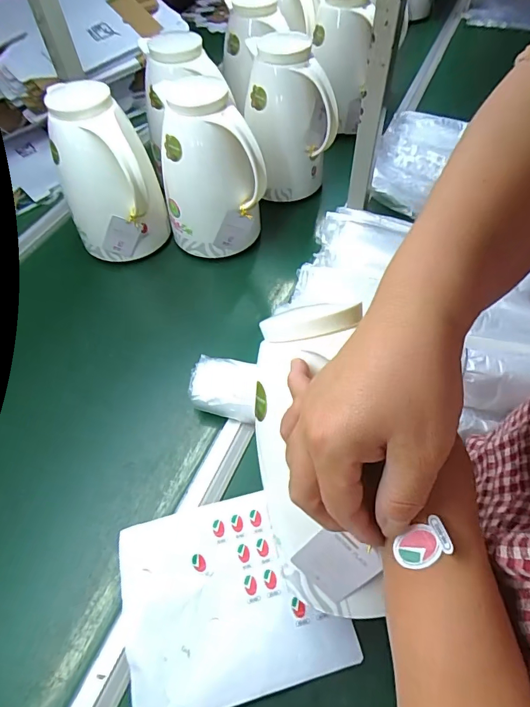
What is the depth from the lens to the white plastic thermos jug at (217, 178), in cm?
68.8
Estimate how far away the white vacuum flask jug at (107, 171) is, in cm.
68.1
